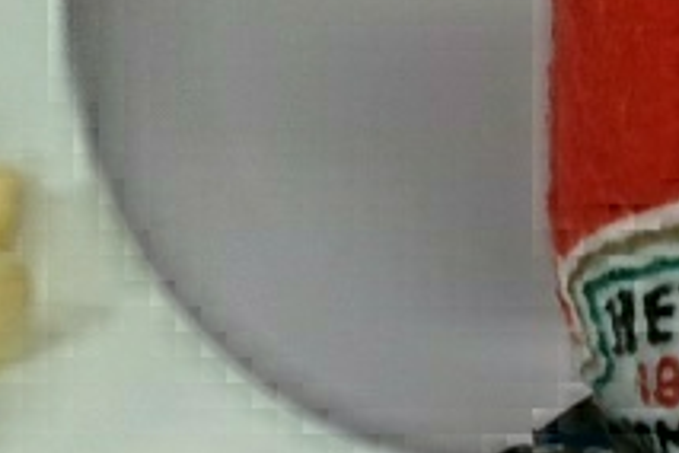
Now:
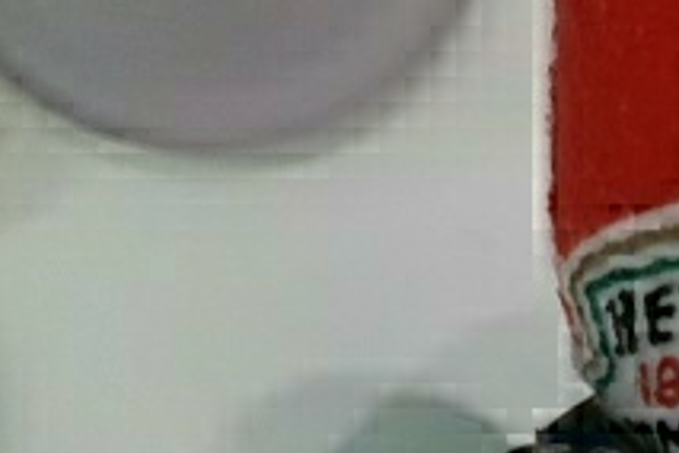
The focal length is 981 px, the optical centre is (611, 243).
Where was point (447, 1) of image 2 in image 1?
out of view
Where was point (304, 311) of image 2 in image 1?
out of view
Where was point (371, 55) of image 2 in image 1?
out of view
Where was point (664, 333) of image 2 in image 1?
moved
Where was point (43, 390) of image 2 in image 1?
out of view
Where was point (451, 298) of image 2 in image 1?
out of view
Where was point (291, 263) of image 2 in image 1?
out of view
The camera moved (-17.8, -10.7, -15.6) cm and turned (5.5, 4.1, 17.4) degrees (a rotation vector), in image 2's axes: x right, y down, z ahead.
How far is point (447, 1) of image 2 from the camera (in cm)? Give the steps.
In image 1: out of view, so can't triangulate
Depth ≈ 43.9 cm
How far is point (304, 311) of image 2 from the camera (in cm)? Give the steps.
In image 1: out of view, so can't triangulate
Depth ≈ 43.9 cm
